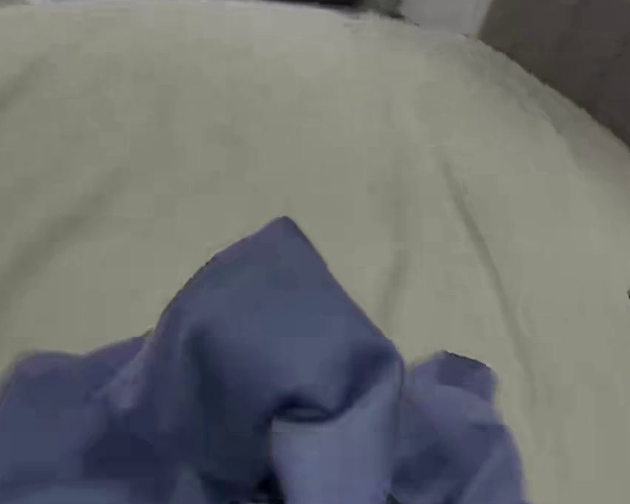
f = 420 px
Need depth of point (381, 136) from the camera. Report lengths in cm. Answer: 45.5
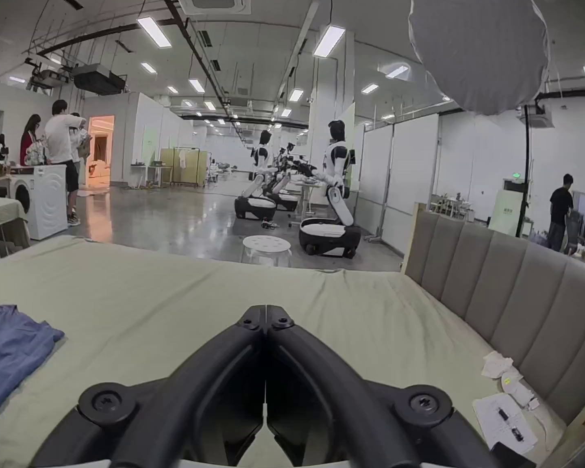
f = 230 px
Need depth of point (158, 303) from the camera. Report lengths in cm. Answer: 63.4
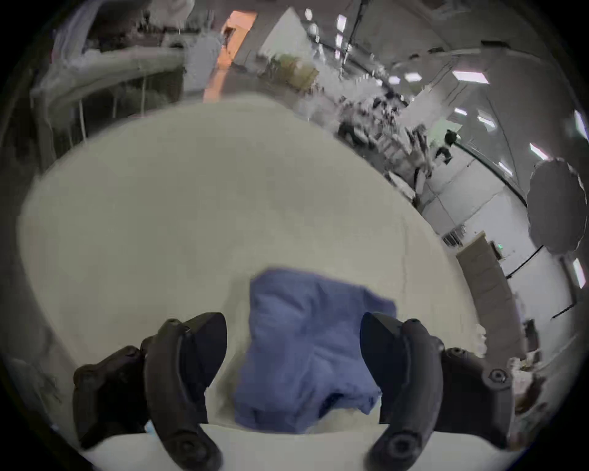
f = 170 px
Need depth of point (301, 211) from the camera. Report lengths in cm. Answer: 34.2
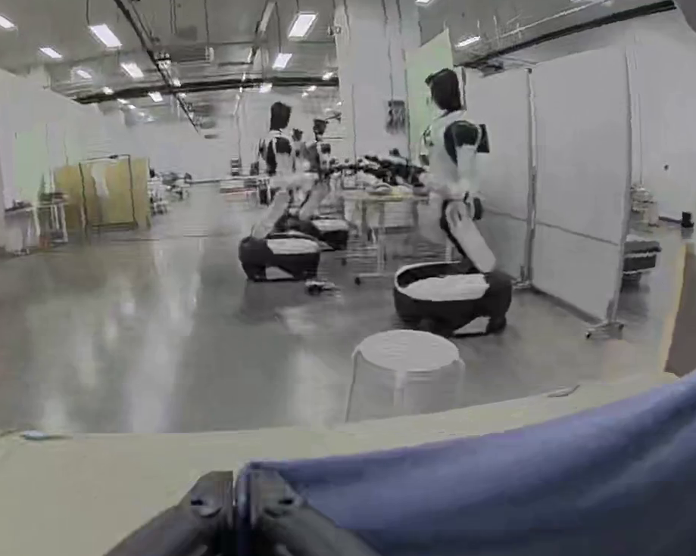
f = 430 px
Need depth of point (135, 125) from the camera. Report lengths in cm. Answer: 662.2
